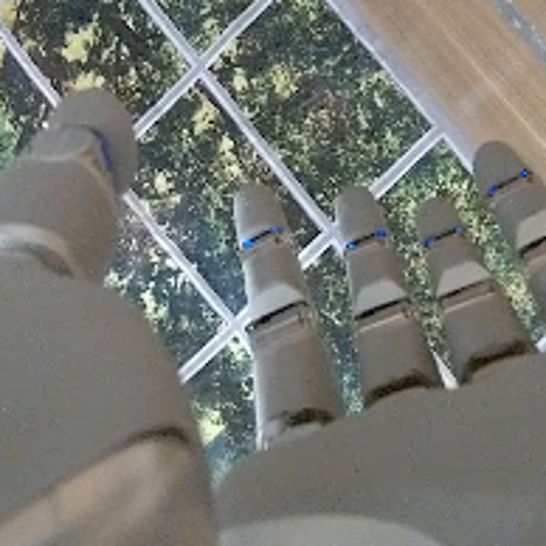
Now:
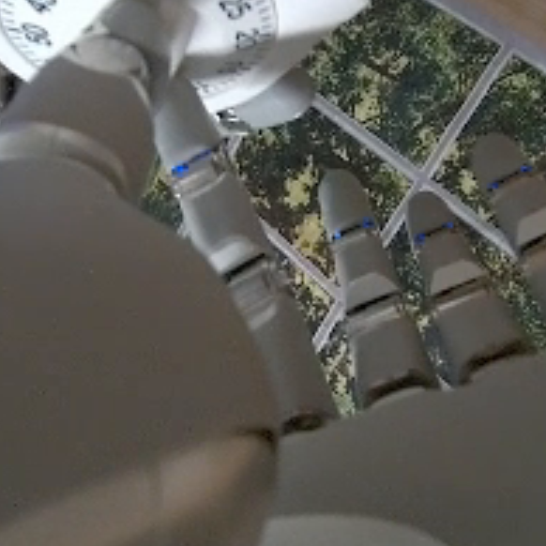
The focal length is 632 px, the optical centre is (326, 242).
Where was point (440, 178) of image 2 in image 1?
[215, 70]
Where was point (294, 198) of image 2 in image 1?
[72, 52]
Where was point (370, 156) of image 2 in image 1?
[154, 30]
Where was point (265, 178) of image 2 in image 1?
[46, 24]
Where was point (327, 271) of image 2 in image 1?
hidden
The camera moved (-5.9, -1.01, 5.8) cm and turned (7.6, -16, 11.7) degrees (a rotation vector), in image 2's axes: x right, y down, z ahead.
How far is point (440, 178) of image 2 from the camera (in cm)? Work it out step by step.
Match in image 1: (215, 70)
Lens distortion: small, but non-square pixels can throw off triangulation
Estimated depth ≈ 58.6 cm
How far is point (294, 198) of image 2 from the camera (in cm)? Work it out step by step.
Match in image 1: (72, 52)
Lens distortion: small, but non-square pixels can throw off triangulation
Estimated depth ≈ 65.4 cm
